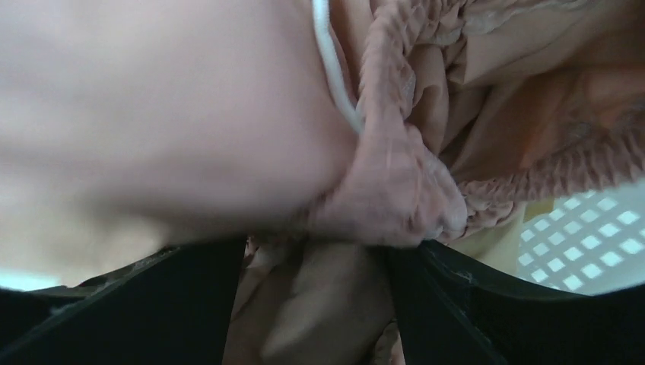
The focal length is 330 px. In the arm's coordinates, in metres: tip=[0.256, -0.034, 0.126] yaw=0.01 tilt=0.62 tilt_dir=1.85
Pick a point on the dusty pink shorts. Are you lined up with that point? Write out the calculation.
Dusty pink shorts: pixel (381, 191)
Spot straight below the gripper: (314, 221)
Error right in the picture ~ 0.028 m
Error up in the picture ~ 0.032 m
Picture right, in the arm's axes = (cos(yaw), sin(yaw)) = (cos(0.01), sin(0.01)) = (1.000, 0.010)
Picture up, in the arm's axes = (-sin(yaw), cos(yaw)) = (-0.010, 1.000)
Move = error right * picture right + error up * picture up = 0.028 * (1.000, 0.010) + 0.032 * (-0.010, 1.000) = (0.028, 0.032) m
Target = tip + move = (0.256, -0.034) + (0.028, 0.032) = (0.284, -0.002) m
Length of the move = sqrt(0.028**2 + 0.032**2) = 0.043 m
Lined up (within 0.02 m)? 0.043 >= 0.02, so no
